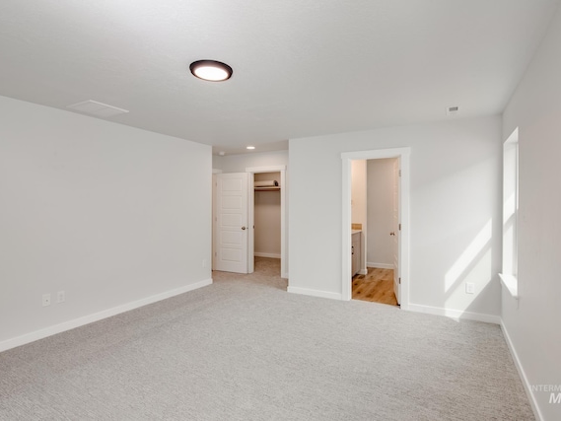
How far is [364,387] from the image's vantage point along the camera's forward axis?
89.6 inches

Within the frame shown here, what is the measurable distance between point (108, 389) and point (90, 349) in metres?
0.86

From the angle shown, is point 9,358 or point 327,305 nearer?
point 9,358

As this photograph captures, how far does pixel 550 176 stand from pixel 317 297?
339cm

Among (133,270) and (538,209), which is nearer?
(538,209)

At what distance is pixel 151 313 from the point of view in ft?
13.0

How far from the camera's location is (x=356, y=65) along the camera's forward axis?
2.27 metres

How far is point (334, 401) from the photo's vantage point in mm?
2119

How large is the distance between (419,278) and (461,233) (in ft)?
2.56

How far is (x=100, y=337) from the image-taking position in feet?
10.6

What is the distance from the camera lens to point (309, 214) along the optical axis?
15.5 ft

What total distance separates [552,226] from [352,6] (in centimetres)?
166

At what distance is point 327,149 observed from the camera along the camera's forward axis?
454cm

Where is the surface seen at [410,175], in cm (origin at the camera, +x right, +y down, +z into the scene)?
(173, -46, 396)

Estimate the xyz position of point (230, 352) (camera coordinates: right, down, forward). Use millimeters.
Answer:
(-471, 1338, 2855)

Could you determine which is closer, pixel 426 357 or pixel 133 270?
pixel 426 357

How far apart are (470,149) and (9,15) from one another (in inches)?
169

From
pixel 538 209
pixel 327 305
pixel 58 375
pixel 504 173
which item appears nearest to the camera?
pixel 538 209

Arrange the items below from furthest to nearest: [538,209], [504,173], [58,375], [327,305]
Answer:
1. [327,305]
2. [504,173]
3. [58,375]
4. [538,209]

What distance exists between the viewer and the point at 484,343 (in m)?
2.98

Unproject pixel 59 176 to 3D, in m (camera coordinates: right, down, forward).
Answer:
(-2.46, -0.37, 3.42)

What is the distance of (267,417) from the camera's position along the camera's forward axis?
198cm

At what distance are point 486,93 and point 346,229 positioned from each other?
2317mm
